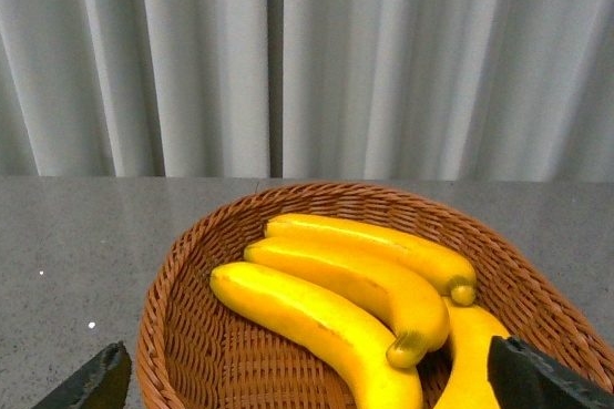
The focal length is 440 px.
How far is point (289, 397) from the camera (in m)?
0.280
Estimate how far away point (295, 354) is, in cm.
31.4
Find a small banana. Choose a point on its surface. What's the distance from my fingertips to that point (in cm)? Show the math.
Where the fingertips would meet: at (294, 350), depth ≈ 10.0 cm
Small banana: at (435, 262), depth ≈ 33.3 cm
Forward = object depth − fingertip depth = 33.3 − 10.0 = 23.3 cm
Right of the fingertips ≈ 12.5 cm
Down from the fingertips ≈ -1.4 cm
Straight-line distance = √(forward² + right² + down²) = √(23.3² + 12.5² + (-1.4)²) = 26.5 cm
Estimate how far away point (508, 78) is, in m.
0.580
